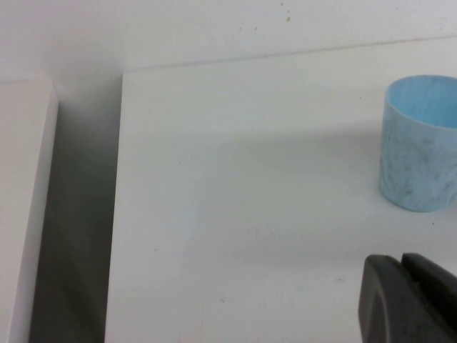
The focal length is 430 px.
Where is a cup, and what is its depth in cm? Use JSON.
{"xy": [418, 178], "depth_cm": 33.1}
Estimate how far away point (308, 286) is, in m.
0.302
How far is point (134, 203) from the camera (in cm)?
37.6
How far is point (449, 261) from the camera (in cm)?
31.2
